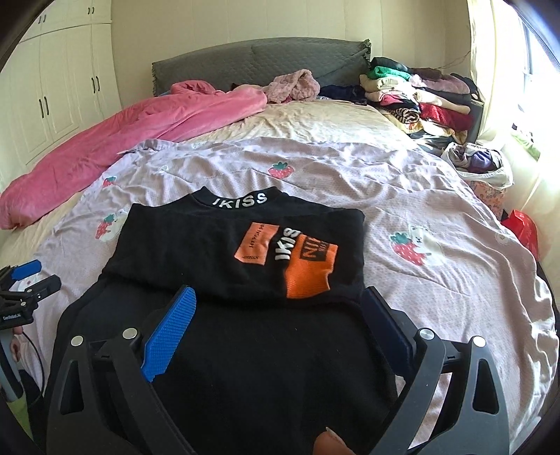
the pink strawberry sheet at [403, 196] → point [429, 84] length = 154.8 cm
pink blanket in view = true
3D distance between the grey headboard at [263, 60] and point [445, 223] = 198.3 cm
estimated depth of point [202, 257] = 26.0 cm
